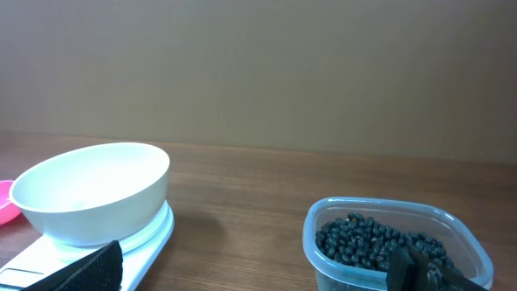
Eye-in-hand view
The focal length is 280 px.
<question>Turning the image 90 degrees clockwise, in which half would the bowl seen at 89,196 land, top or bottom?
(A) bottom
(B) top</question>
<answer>(B)</answer>
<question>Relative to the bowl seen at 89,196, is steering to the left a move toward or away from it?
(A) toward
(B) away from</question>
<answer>(A)</answer>
